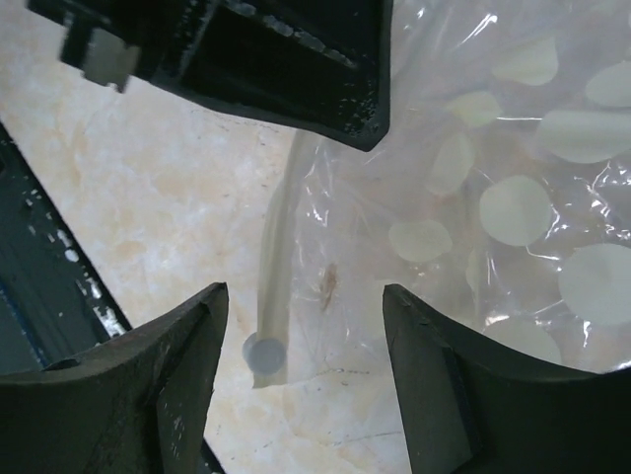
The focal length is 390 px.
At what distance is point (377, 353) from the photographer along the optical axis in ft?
0.735

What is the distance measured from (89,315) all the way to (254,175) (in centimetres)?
15.3

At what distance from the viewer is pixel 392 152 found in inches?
9.33

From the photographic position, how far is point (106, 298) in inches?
10.55

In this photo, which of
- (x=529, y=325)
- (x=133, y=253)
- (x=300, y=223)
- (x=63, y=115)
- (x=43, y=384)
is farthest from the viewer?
(x=63, y=115)

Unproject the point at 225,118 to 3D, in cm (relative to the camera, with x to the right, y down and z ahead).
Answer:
(-6.2, -8.4, 26.7)

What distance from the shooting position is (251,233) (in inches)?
9.88

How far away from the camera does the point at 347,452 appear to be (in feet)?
0.723

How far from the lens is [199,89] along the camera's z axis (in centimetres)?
9.0

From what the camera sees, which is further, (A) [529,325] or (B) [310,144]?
(B) [310,144]

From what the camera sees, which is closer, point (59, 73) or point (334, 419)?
point (334, 419)

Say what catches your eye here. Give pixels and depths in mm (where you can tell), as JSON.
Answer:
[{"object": "dark speckled rail", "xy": [39, 267], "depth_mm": 283}, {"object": "zipper", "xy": [274, 286], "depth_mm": 243}, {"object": "bag", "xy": [513, 207]}]

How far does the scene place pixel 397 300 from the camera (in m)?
0.128

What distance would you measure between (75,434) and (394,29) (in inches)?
10.66

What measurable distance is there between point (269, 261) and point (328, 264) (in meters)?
0.038

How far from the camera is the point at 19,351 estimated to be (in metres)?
0.272

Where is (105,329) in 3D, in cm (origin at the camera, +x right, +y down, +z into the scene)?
(-14.4, 6.1, 26.4)

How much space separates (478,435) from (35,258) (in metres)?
0.322
